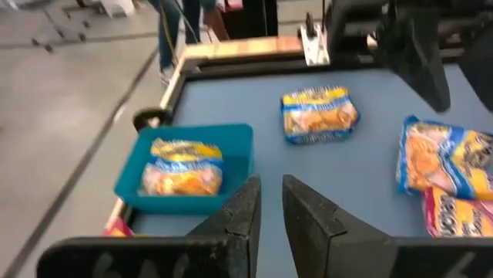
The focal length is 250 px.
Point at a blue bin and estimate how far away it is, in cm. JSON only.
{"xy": [232, 136], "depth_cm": 39.1}
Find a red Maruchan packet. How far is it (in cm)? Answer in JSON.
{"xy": [457, 217], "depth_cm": 26.5}
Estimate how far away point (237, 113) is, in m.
0.496
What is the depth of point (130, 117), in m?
1.877
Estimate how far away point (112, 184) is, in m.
1.478
